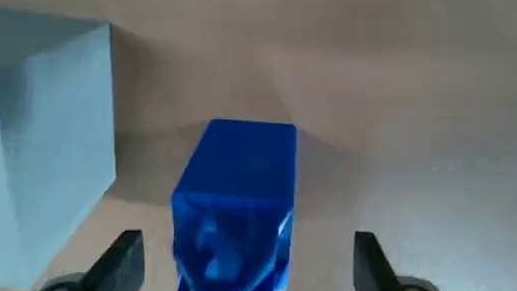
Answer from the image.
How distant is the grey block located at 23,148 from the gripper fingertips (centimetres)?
About 9 centimetres.

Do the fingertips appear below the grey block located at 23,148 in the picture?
Yes.

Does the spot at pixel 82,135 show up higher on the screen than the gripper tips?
Yes.

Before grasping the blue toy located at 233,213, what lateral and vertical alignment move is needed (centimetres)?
Left 0 centimetres, up 2 centimetres.

